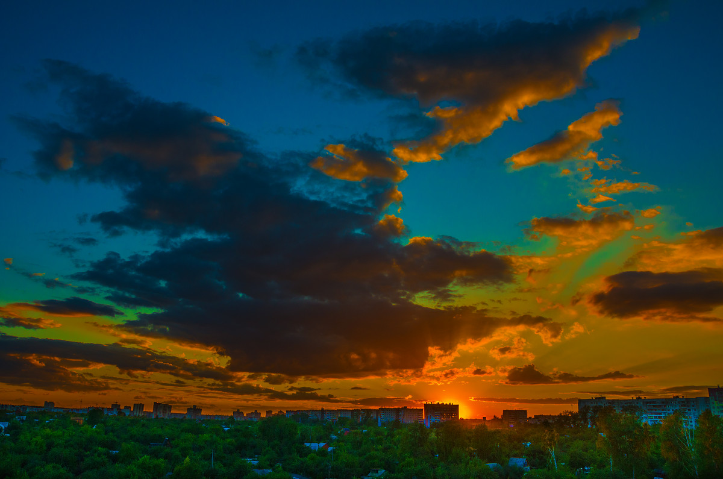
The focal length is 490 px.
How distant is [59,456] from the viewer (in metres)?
71.2

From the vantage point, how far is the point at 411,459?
7738cm

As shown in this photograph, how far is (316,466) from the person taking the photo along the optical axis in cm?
7644

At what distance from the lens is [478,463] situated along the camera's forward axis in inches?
2901

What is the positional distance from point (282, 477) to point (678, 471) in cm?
4444

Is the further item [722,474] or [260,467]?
[260,467]

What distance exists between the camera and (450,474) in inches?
2712

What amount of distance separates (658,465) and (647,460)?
12.0 m

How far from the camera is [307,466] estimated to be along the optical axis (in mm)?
77125

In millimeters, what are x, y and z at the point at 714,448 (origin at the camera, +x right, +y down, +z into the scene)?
(36664, 21692, 50750)

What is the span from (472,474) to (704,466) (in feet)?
91.4

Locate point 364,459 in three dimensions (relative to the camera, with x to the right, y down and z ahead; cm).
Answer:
(44, 3583, 7969)

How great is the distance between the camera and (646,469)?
5997 cm

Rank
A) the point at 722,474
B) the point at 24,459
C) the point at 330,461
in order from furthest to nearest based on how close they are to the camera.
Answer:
the point at 330,461 → the point at 24,459 → the point at 722,474

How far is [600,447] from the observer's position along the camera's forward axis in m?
67.4

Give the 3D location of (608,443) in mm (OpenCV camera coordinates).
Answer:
(30276, 24928, 59875)

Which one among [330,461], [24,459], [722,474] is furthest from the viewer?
[330,461]

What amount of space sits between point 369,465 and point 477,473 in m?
17.7

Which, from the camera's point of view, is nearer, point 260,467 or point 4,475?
point 4,475

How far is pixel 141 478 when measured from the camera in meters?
55.8

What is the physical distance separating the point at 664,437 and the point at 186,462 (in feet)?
190

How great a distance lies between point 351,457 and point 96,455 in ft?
123

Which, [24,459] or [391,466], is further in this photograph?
[391,466]
